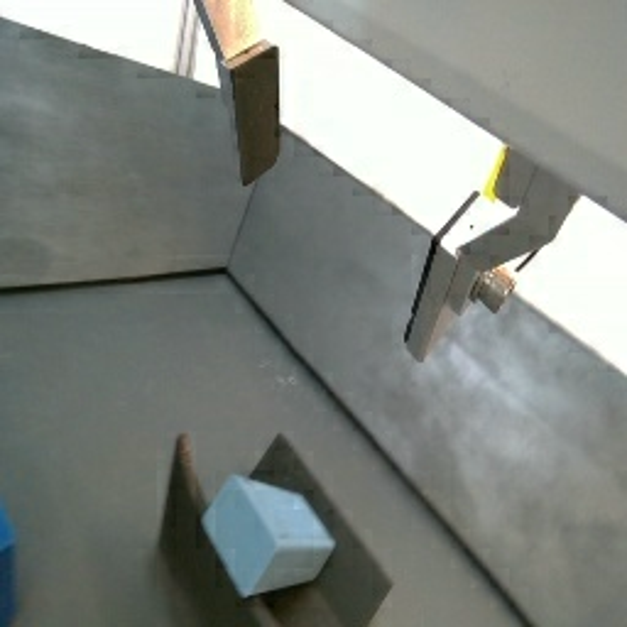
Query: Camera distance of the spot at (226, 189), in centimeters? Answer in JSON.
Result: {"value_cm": 55.8}
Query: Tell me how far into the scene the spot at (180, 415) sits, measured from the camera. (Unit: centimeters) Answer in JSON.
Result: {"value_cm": 34.4}
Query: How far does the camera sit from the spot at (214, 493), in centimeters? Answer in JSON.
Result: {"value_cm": 30.2}
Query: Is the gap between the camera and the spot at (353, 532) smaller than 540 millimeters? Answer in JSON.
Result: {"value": true}
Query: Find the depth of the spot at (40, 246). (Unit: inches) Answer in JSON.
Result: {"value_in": 15.1}
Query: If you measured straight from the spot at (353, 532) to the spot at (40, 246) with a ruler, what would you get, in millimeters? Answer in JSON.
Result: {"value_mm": 365}
